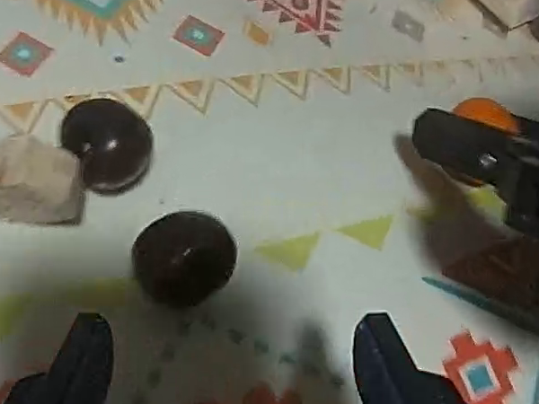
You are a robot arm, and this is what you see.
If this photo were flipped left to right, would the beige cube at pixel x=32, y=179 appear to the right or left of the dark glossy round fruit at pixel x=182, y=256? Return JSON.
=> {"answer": "right"}
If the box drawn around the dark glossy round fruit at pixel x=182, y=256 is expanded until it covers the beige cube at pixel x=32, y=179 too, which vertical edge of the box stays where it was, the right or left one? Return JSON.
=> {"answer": "right"}
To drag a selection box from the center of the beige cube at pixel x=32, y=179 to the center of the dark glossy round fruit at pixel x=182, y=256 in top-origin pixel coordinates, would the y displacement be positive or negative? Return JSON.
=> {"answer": "positive"}
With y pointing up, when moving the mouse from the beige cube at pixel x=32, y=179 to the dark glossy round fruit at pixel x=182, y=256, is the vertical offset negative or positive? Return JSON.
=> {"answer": "negative"}
